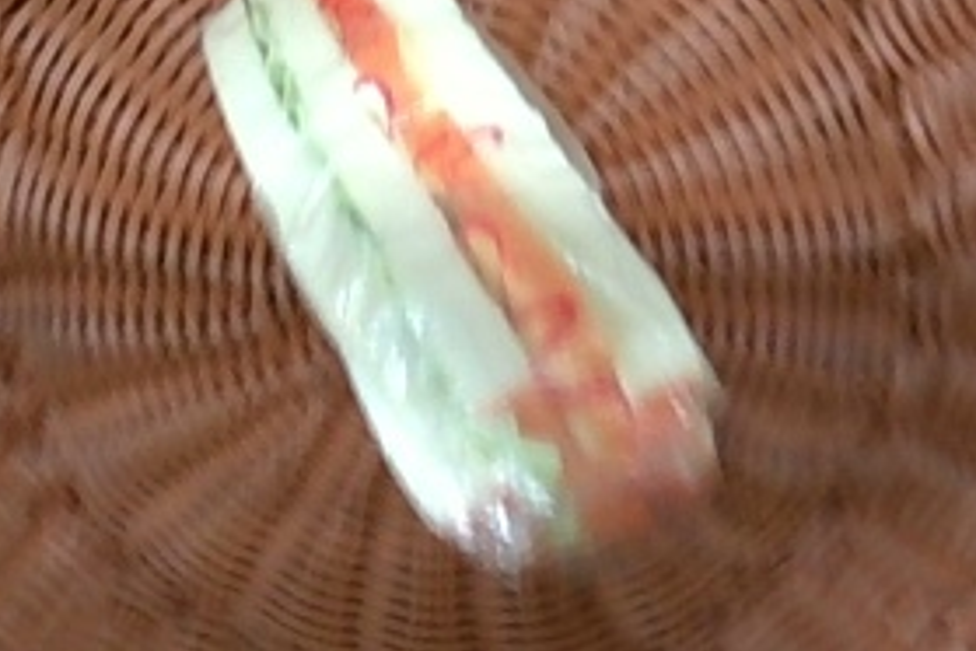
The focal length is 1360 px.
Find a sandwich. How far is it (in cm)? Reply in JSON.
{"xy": [460, 309], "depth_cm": 21.2}
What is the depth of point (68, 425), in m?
0.327
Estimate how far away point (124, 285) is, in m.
0.323
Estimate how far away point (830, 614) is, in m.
0.312
